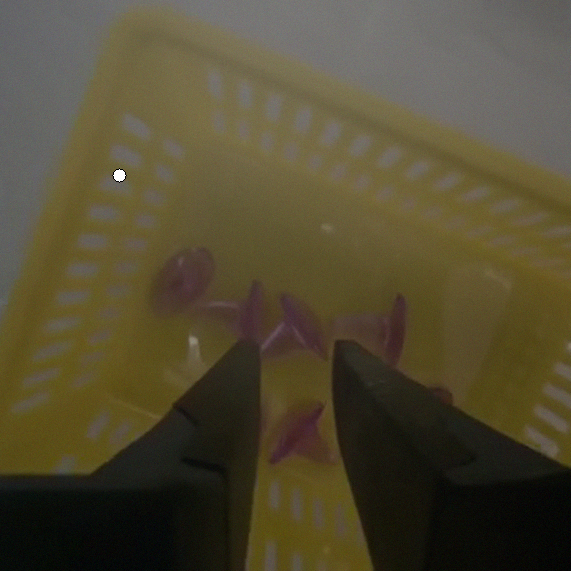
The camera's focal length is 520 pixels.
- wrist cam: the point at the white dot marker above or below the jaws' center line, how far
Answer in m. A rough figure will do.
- The point at the white dot marker is 0.04 m up.
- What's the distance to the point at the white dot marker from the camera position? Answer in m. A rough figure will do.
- Estimated at 0.12 m.
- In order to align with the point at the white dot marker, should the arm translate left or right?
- Left, as far as I can tell.
